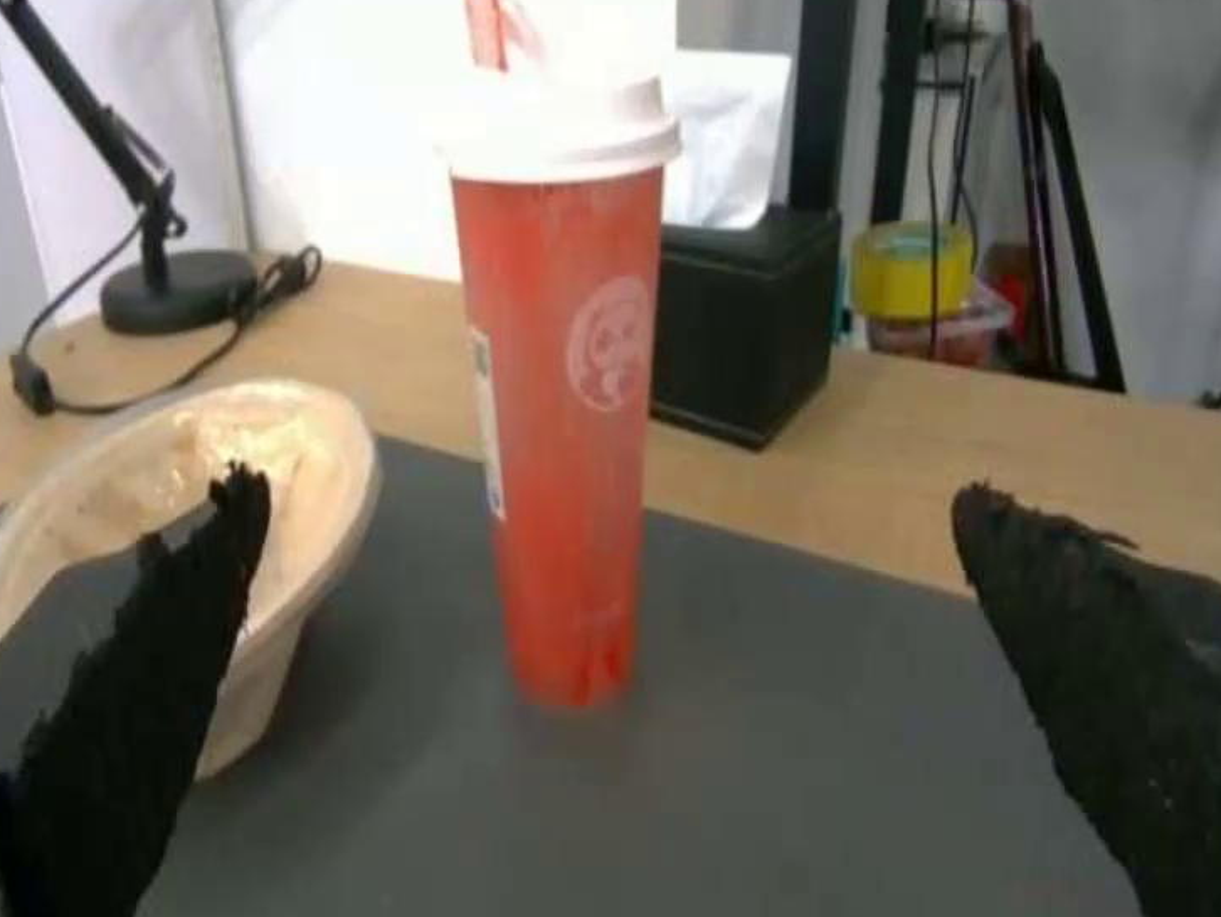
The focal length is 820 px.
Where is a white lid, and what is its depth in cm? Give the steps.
Position in the image: (515, 127)
Endpoints: (445, 123), (679, 133)
Size in pixels = sqrt((679 - 445)^2 + (133 - 123)^2) = 234 px
Real size ≈ 7.8 cm
Distance = focal length * real size / size in pixels = 820 * 7.8 / 234 = 27.3 cm
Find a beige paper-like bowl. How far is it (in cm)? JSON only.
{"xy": [143, 466], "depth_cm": 39.7}
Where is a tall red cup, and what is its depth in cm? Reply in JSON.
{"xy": [559, 211], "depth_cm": 26.4}
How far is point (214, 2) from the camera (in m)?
0.898
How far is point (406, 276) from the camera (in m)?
0.845
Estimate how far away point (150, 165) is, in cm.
77.5
